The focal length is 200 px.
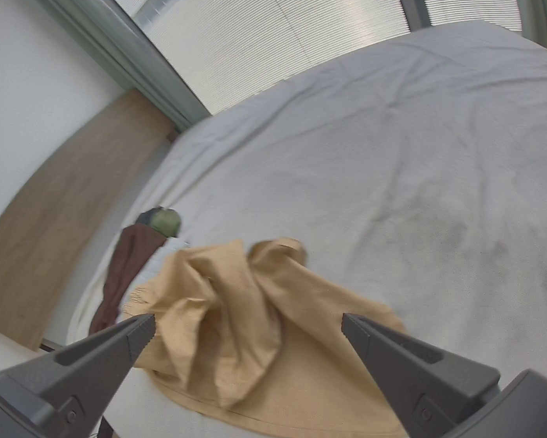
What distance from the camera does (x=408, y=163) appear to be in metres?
0.29

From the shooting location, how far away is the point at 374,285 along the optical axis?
227 mm

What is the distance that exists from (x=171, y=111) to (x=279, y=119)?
951 mm

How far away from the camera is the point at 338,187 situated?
0.34 m

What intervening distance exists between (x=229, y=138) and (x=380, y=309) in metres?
0.72

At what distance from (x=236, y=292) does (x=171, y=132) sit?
1.38 meters

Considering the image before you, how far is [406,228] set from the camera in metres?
0.24

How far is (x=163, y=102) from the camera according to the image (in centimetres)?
107.0

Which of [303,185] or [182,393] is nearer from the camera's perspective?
[182,393]

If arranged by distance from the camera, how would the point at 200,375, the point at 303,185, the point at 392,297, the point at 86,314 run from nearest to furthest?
the point at 392,297 < the point at 200,375 < the point at 303,185 < the point at 86,314

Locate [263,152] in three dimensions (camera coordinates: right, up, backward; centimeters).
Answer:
(-2.4, 17.8, -53.1)

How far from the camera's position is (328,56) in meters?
0.91

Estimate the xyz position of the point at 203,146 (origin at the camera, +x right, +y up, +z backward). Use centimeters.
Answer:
(-30.4, 31.9, -82.6)

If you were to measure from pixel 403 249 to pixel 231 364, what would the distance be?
25.4 centimetres

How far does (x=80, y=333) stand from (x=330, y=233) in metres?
0.86

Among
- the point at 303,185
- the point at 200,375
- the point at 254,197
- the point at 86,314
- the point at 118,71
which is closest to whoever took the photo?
the point at 200,375

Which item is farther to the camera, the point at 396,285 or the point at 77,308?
the point at 77,308

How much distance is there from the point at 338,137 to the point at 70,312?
3.754ft

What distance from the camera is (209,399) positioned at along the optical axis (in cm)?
21.2

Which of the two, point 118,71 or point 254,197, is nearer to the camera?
point 254,197

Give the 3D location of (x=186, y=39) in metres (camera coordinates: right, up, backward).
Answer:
(-0.465, 1.034, -0.850)

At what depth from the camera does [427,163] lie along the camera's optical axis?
10.83 inches

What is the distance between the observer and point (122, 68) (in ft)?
2.79
